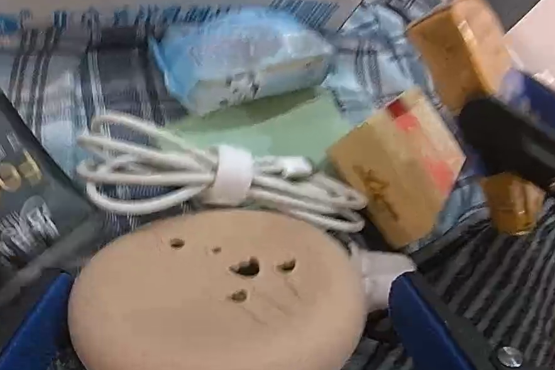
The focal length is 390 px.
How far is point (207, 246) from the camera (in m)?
0.111
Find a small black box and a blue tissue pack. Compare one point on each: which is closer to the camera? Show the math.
Small black box: at (9, 215), depth ≈ 10.0 cm
Blue tissue pack: at (254, 53), depth ≈ 15.5 cm
Comparison: 10.0 < 15.5
Closer: small black box
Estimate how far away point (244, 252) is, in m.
0.108
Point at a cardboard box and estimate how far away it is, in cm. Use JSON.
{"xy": [400, 158], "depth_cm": 15.9}
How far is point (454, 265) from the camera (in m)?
0.146
